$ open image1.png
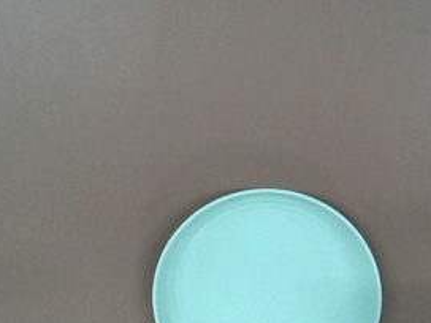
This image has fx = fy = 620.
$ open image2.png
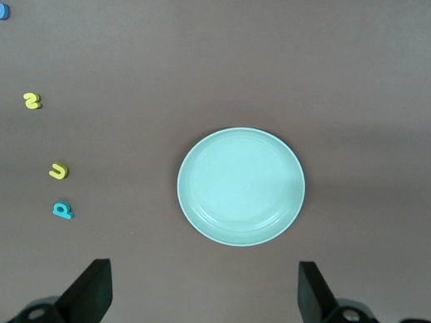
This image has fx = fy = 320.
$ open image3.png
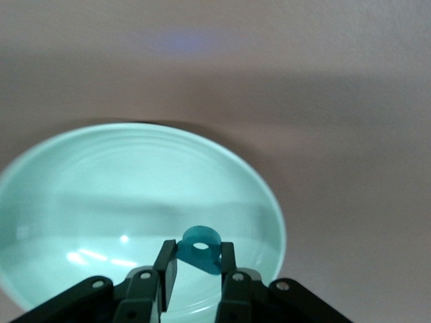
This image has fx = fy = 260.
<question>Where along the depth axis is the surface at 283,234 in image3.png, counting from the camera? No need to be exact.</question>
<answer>roughly 18 cm</answer>
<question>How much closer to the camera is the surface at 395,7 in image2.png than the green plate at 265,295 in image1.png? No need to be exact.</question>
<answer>12 cm</answer>
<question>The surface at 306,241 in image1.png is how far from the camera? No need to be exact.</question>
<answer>roughly 53 cm</answer>
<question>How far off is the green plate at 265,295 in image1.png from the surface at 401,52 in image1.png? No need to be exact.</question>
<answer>roughly 24 cm</answer>
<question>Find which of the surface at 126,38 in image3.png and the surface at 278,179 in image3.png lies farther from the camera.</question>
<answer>the surface at 278,179 in image3.png</answer>
